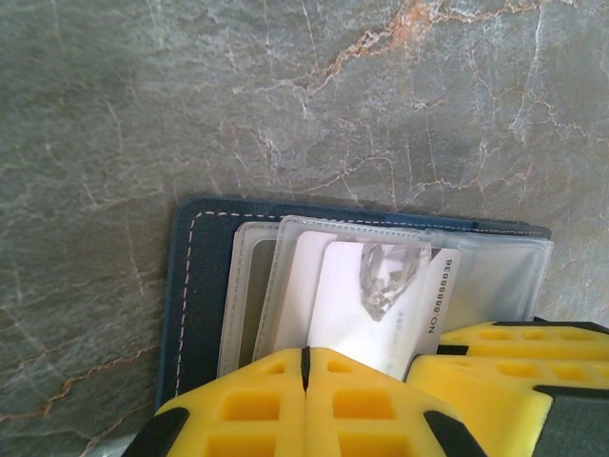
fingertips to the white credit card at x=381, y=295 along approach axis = 2 centimeters.
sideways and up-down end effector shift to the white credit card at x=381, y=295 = Right by 2 centimeters, up by 1 centimeter.
